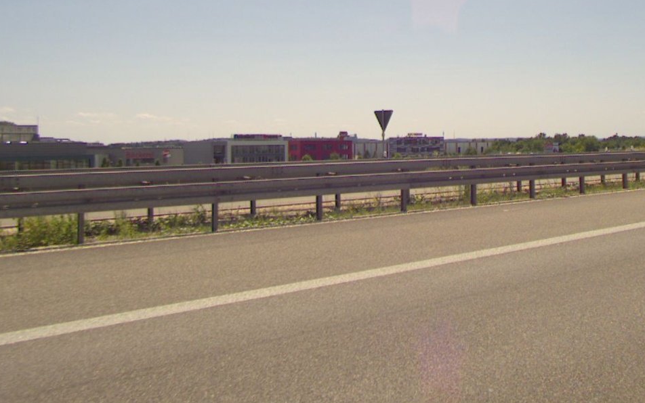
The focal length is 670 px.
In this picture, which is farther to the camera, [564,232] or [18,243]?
[18,243]

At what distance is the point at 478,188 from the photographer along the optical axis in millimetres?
15136

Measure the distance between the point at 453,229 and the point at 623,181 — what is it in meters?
11.5

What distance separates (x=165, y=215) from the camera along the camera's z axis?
499 inches

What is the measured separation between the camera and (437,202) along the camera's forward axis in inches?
586

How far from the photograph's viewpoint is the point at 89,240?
992cm

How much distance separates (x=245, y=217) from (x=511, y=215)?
487 centimetres

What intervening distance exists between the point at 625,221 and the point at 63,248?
8.31 meters

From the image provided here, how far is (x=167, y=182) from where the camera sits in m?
12.5

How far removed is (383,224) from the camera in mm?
10592

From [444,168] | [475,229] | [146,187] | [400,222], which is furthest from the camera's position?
[444,168]

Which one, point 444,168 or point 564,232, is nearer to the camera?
point 564,232

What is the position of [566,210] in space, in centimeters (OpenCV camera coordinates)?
(447, 17, 1200)

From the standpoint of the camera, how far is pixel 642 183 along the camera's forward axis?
18194 mm

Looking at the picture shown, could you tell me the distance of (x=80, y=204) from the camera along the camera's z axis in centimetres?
952

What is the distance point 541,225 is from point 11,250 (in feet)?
24.1

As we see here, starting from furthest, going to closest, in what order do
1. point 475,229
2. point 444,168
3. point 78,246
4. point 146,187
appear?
point 444,168 > point 146,187 > point 475,229 > point 78,246

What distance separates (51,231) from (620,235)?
8.30 meters

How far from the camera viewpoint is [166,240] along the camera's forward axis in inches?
373

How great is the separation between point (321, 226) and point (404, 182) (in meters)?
2.86

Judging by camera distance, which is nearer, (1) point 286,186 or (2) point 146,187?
(1) point 286,186

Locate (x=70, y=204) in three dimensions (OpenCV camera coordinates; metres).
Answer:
(-3.34, 0.01, 9.45)

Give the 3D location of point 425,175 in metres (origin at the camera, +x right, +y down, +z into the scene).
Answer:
(2.03, -0.49, 13.03)
